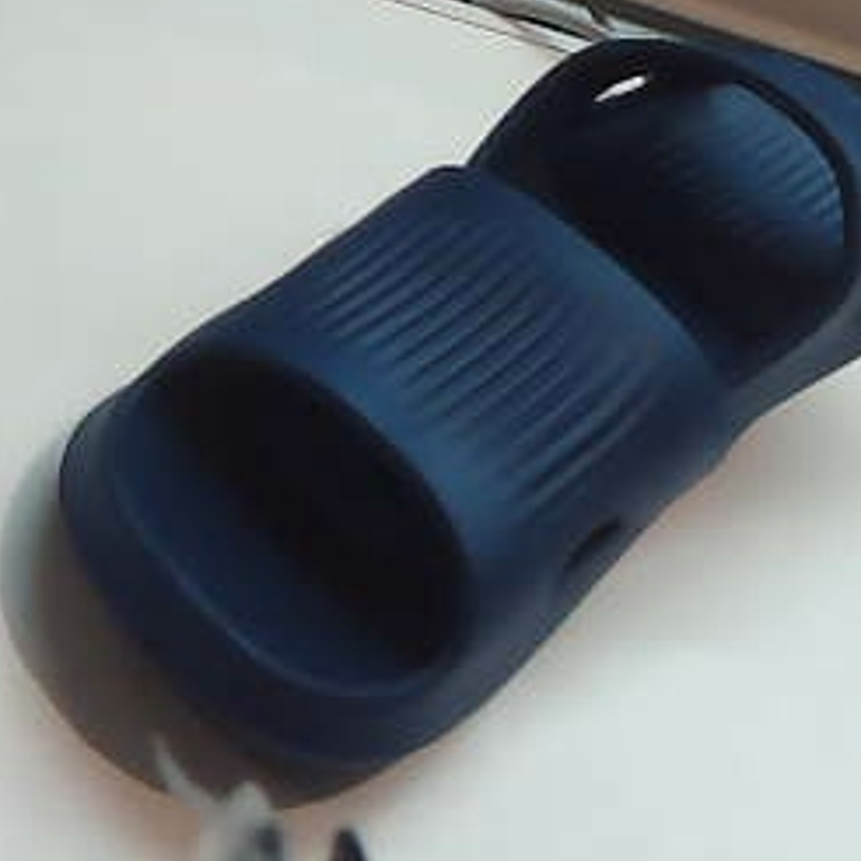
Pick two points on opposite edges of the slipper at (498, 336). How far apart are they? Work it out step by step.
Physical span ≈ 10.2 cm
Edges: (391, 200), (643, 522)
Span in the image = √((643 - 391)² + (522 - 200)²) = 409 px
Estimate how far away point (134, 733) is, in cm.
32.6
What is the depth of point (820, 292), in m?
0.43
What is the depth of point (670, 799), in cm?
38.0
